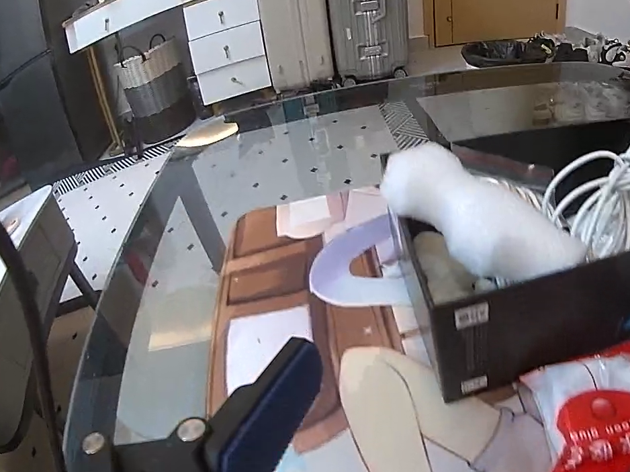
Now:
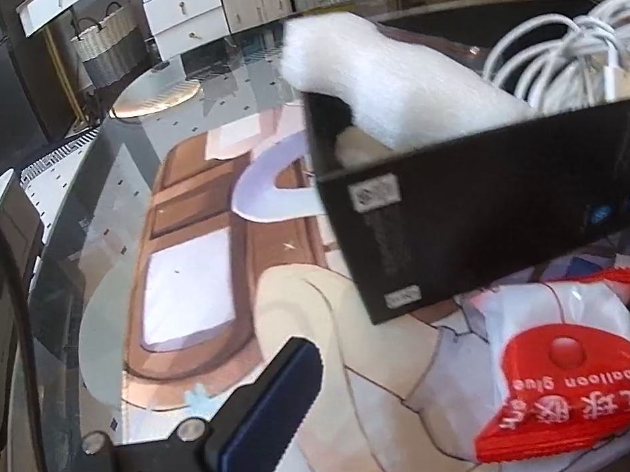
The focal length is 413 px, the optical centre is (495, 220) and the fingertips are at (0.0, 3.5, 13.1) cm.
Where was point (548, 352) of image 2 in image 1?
[590, 410]
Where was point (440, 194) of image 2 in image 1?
[515, 314]
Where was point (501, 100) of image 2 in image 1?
[565, 243]
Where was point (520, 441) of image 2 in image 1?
out of view
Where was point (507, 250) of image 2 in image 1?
[557, 349]
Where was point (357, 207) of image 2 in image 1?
[457, 325]
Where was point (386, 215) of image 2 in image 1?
[477, 331]
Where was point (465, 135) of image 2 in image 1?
[540, 276]
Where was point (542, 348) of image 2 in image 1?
[585, 408]
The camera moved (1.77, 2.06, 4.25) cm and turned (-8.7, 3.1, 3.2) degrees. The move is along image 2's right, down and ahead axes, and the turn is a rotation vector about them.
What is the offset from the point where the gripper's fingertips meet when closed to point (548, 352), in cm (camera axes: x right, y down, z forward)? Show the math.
In image 1: (590, 410)
Lens distortion: too large to triangulate
Depth by eye ≈ 12.5 cm
Right of the camera ≈ 1.7 cm
Down from the camera ≈ 4.2 cm
From the fingertips = (right, down, depth) - fingertips = (1.7, 4.2, 12.5) - (0.0, 3.5, 13.1) = (1.7, 0.7, -0.6) cm
Between the fingers? yes
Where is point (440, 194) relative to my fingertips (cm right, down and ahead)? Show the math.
In image 1: (515, 314)
Lens distortion: small
With the camera's turn undone = (515, 314) rotated by (8.7, -3.1, -3.2) degrees = (496, 249)
Shift in x = 496 - 440 = 56 px
Pixels from centre = 496 - 495 = 1 px
Depth = (focal length * move right - pixels from centre * move ahead) / shift = (413 * 1.77 - 1 * 4.25) / 56 = (731.01 - 4.25) / 56 = 726.76 / 56 = 13.0 cm
Right of the camera = (x - centre x) * depth / focal length = (440 - 495) * 13.0 / 413 = -1.7 cm
Down from the camera = (y - centre y) * depth / focal length = (194 - 220) * 13.0 / 413 = -0.8 cm
From the fingertips = (right, down, depth) - fingertips = (-1.7, -0.8, 13.0) - (0.0, 3.5, 13.1) = (-1.7, -4.3, -0.1) cm
Between the fingers? no
